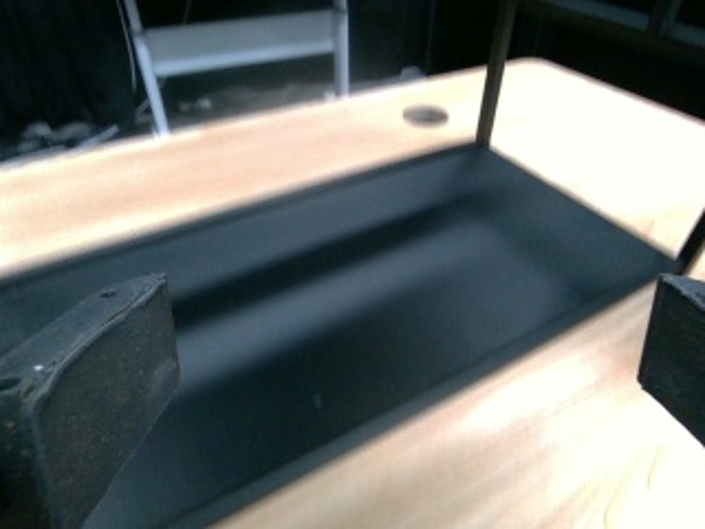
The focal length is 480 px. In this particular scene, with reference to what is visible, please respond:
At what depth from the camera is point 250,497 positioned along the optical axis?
0.193m

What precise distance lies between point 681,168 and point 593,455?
320 mm

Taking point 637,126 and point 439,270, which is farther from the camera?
point 637,126

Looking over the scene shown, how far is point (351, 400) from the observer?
0.746 feet

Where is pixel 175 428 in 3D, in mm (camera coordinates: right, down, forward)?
(-79, 73, 214)

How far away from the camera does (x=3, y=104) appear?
159.7 centimetres

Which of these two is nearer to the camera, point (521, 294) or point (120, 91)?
point (521, 294)

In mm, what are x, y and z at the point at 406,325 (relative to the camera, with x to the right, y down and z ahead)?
(30, 33, 264)

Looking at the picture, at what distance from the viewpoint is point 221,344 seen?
0.251 metres

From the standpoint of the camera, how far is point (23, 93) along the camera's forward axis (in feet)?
5.275

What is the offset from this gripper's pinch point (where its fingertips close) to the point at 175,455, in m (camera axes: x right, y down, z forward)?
(-0.087, 0.074, 0.091)

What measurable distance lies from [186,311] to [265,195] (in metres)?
0.126

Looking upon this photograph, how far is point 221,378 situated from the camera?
235 mm

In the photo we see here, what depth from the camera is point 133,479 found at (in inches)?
7.73

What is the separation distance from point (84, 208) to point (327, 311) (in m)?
0.205

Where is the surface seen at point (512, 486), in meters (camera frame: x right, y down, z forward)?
(0.067, 0.093, 0.198)

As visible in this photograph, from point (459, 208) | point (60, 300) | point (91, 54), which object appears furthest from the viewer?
point (91, 54)

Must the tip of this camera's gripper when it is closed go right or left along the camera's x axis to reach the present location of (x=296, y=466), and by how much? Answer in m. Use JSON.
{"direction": "left", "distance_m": 0.035}

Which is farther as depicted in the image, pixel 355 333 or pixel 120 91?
pixel 120 91

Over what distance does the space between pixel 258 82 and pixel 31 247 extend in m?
1.563

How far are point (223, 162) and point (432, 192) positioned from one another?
175 mm

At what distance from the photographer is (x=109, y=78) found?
5.410ft

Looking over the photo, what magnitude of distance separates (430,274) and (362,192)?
0.101 meters

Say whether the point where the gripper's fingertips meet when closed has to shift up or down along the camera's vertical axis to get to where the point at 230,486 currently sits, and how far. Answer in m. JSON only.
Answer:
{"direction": "down", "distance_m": 0.083}

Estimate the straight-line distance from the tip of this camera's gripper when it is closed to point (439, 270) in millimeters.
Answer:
192

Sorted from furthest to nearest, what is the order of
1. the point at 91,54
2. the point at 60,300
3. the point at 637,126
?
1. the point at 91,54
2. the point at 637,126
3. the point at 60,300

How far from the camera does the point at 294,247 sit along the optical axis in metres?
0.314
